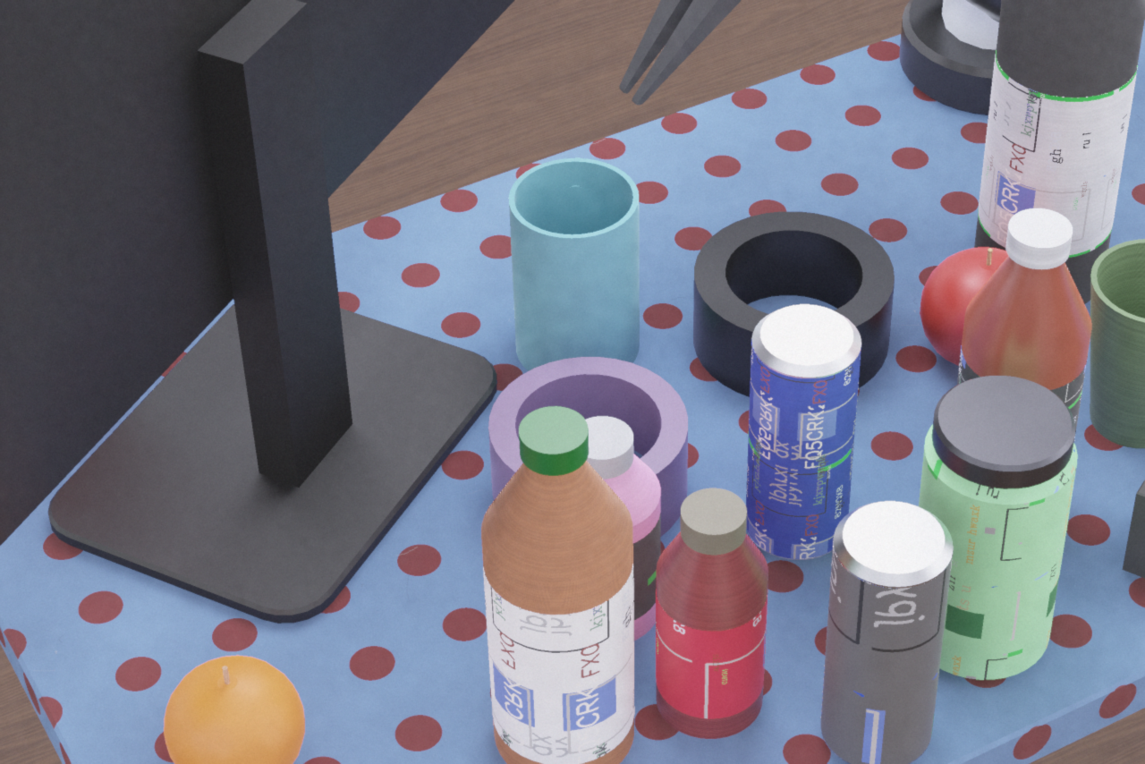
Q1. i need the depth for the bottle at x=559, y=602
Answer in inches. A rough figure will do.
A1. ~43 inches.

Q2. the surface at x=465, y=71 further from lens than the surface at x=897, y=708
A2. Yes.

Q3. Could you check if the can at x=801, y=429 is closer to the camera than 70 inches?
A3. Yes.

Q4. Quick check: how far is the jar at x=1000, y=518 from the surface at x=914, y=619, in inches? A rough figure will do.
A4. ~3 inches.

